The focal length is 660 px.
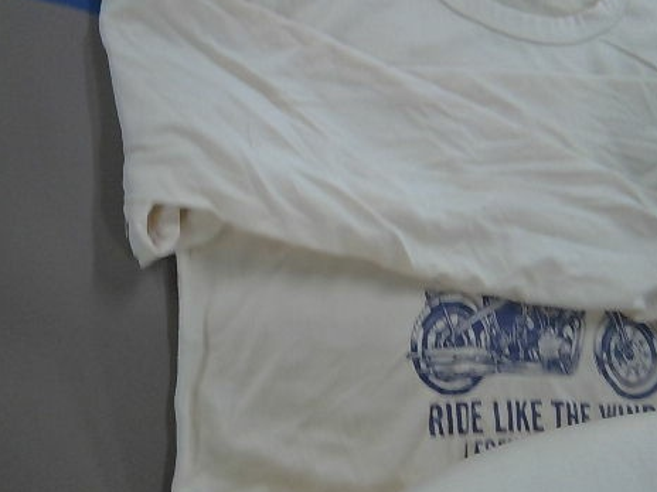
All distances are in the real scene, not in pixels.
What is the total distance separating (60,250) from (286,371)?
12.4 cm

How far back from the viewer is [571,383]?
388 millimetres

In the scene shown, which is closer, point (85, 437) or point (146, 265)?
point (85, 437)

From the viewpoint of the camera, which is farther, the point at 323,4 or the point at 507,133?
the point at 507,133

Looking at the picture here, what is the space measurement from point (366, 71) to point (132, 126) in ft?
0.46

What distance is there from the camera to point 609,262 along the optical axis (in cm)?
41.4

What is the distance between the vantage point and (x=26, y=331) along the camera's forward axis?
288 mm

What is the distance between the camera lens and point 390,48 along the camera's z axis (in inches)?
14.82

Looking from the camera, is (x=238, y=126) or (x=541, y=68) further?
(x=541, y=68)

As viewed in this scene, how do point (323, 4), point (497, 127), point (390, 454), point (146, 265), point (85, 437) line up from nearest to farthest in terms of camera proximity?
point (85, 437), point (146, 265), point (390, 454), point (323, 4), point (497, 127)

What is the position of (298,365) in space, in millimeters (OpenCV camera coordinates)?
(-15, 60, 331)

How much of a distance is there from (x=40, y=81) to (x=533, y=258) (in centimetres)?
28.5

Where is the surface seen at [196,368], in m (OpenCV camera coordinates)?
(-0.063, 0.059, 0.312)

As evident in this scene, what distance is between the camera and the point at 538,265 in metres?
0.39

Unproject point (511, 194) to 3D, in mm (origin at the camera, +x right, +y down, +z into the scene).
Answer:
(108, -31, 398)

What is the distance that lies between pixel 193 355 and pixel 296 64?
16.6cm

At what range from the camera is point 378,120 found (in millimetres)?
373

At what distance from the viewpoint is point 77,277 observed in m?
0.30

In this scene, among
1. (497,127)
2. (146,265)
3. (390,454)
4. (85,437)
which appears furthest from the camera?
(497,127)

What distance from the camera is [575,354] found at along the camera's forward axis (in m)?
0.39

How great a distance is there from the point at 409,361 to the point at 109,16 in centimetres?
23.4

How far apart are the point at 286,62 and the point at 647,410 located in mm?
294

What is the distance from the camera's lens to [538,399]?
0.38 m
